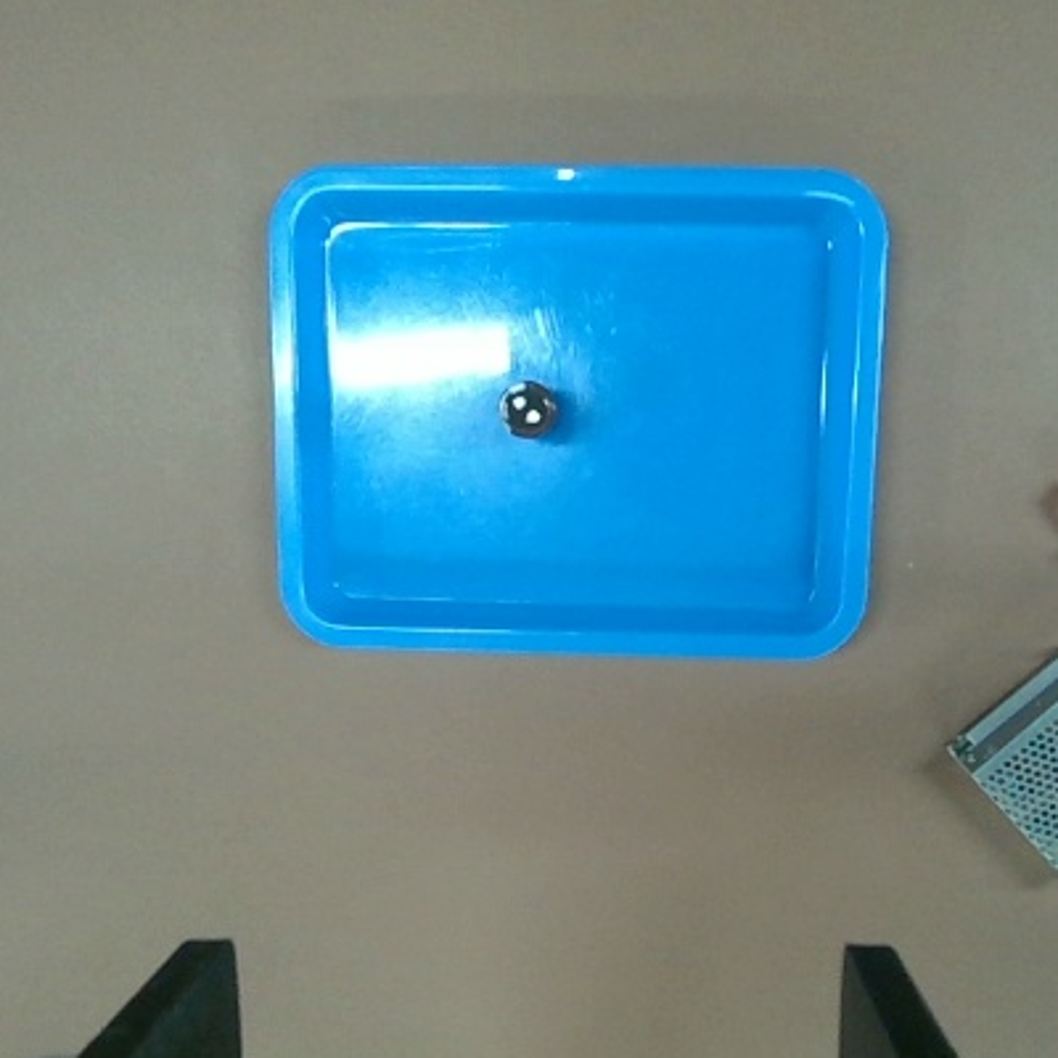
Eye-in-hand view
I need the width of the blue tray seen at (691, 310).
[A] 0.335 m
[B] 0.473 m
Answer: [A] 0.335 m
Estimate the distance between the camera and the blue tray seen at (691, 310).
[A] 0.583 m
[B] 0.347 m
Answer: [A] 0.583 m
